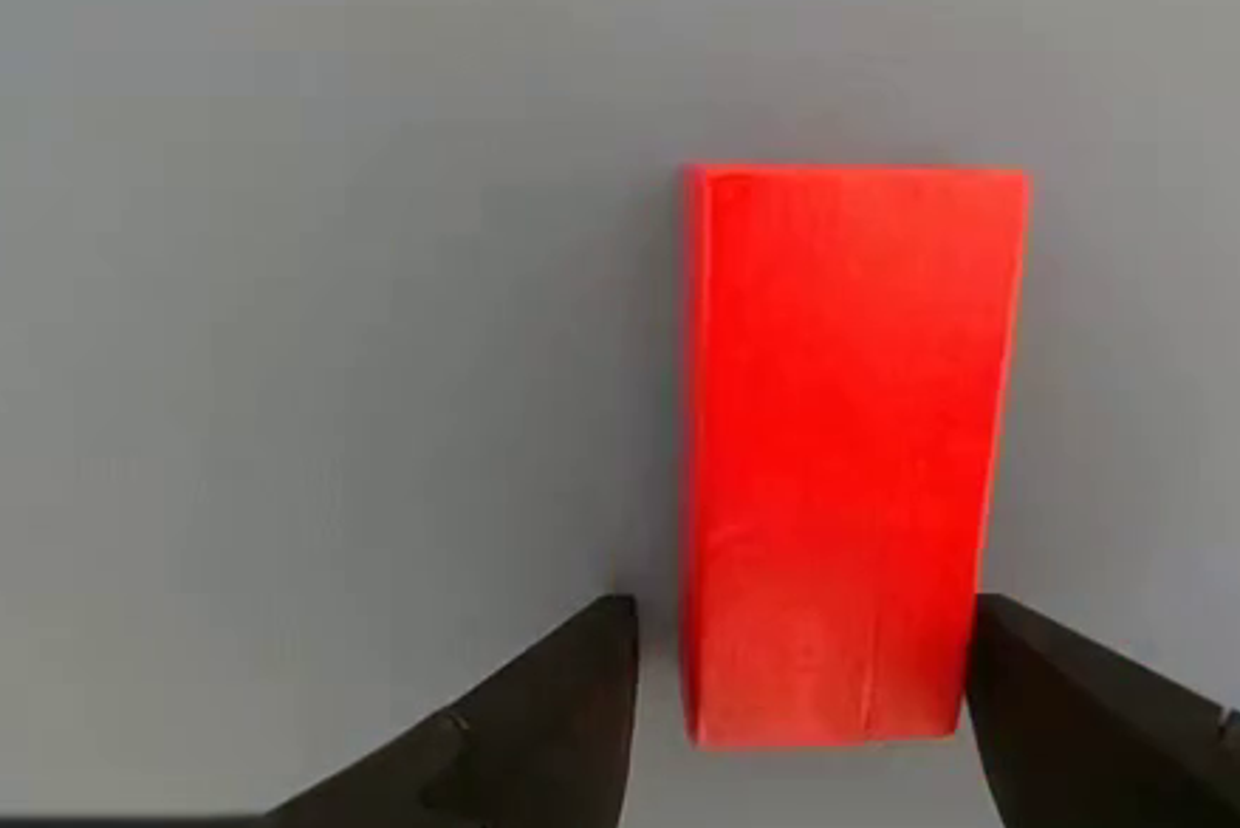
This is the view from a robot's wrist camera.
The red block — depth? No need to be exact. Maybe 3 in.
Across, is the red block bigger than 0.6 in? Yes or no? yes
